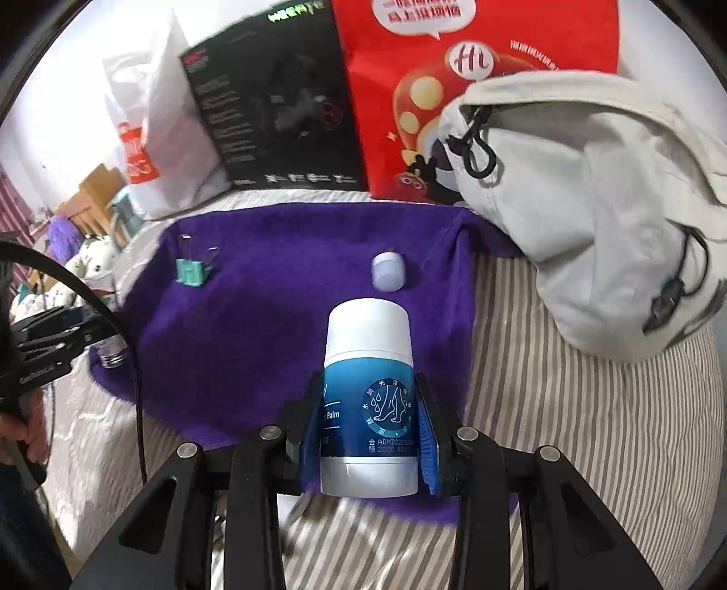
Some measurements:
Input: What's the distance from my viewpoint to the point at (574, 138)? (Unit: millimetres)
Output: Approx. 94 millimeters
Input: quick check: the point at (492, 318) or the point at (220, 145) closer to cam?
Output: The point at (492, 318)
Input: Which sits further from the lens, the point at (480, 519) or the small white cap seen at (387, 271)?
Output: The small white cap seen at (387, 271)
